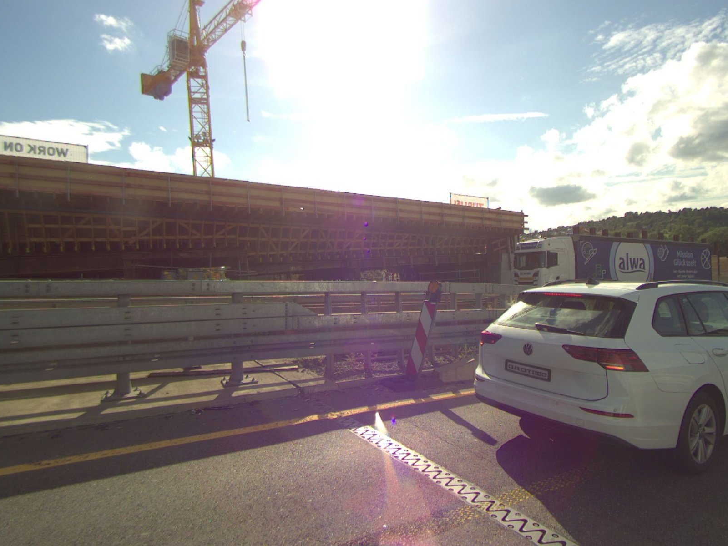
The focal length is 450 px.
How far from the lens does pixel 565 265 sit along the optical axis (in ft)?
83.4

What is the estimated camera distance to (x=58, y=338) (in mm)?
4789

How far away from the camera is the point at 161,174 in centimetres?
2022

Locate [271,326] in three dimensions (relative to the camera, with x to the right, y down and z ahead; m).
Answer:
(-1.23, 0.69, 6.00)

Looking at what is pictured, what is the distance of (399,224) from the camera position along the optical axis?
2850 centimetres

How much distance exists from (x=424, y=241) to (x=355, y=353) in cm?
2388

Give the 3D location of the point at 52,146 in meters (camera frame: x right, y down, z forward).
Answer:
(-12.45, -4.85, 18.16)

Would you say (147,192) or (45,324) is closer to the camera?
(45,324)

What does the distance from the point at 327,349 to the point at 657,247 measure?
30.4 metres

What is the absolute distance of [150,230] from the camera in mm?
24363

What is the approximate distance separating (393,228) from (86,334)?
24895 millimetres

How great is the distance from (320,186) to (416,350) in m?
19.0

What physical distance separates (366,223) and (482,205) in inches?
349

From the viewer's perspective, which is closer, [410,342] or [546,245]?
[410,342]

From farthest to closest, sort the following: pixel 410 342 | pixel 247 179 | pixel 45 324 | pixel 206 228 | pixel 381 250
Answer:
pixel 381 250 > pixel 206 228 > pixel 247 179 > pixel 410 342 > pixel 45 324

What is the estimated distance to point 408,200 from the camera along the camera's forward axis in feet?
90.0

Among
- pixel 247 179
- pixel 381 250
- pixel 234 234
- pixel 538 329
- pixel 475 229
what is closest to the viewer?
pixel 538 329

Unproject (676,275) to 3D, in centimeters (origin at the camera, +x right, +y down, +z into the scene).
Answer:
(2112, 13, 2994)

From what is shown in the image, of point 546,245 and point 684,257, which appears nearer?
point 546,245

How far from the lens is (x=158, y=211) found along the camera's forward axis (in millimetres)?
21465

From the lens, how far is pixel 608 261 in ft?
89.0

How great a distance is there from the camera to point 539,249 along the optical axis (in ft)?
84.0

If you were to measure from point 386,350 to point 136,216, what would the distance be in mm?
18009
